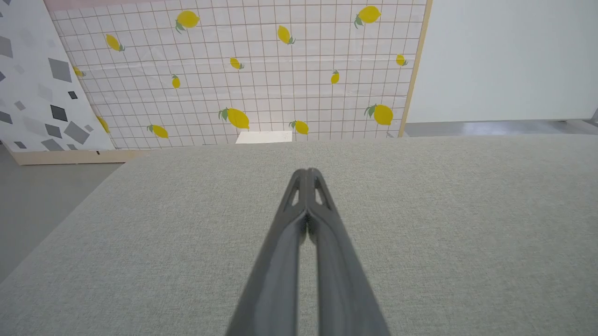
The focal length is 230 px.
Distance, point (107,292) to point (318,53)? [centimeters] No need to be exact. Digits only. 81
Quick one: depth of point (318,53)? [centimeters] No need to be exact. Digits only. 79
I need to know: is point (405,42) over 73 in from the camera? No.
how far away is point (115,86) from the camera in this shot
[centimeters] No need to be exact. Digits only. 85
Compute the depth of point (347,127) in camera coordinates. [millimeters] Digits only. 957
